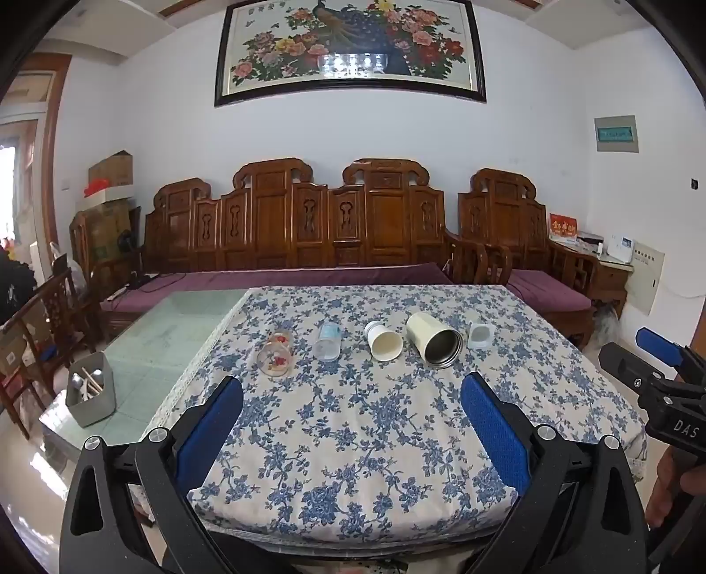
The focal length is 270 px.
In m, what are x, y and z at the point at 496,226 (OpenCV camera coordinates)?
(0.927, -0.477, 1.539)

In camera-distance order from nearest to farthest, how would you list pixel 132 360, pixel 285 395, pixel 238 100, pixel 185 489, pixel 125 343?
pixel 185 489 < pixel 285 395 < pixel 132 360 < pixel 125 343 < pixel 238 100

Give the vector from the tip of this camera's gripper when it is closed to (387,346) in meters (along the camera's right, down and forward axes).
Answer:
(0.073, 0.063, 0.436)

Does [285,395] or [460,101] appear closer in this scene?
[285,395]

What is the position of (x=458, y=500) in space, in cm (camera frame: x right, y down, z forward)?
(13.8, 26.3, 26.3)

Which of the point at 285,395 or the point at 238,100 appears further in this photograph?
the point at 238,100

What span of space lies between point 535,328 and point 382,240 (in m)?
1.074

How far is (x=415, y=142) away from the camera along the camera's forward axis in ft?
4.770

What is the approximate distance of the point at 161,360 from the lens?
1.781 feet

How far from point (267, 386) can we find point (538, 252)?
1.837 metres

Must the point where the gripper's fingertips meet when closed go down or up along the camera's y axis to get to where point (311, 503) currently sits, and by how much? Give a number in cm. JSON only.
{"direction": "down", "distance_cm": 22.6}

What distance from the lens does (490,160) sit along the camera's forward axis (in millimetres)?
1459

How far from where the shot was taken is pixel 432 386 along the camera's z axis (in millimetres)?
486

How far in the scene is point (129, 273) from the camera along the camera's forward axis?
55.48 inches

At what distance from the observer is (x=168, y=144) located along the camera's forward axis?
55.60 inches

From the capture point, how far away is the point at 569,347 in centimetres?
55.8

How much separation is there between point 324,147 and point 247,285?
0.947 metres

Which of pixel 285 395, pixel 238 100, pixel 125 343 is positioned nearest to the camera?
pixel 285 395

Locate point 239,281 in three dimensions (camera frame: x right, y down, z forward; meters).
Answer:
(-0.625, -0.102, 1.402)

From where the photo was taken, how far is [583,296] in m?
1.083

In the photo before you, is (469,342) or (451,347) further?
(469,342)

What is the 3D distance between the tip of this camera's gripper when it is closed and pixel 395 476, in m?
0.283

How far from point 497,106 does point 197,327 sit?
6.883ft

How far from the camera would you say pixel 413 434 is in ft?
1.262

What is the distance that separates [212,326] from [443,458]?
26.70 inches

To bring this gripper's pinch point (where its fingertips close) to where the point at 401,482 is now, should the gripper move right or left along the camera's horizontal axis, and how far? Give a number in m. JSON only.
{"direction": "right", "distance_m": 0.066}

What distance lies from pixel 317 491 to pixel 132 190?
235.5 centimetres
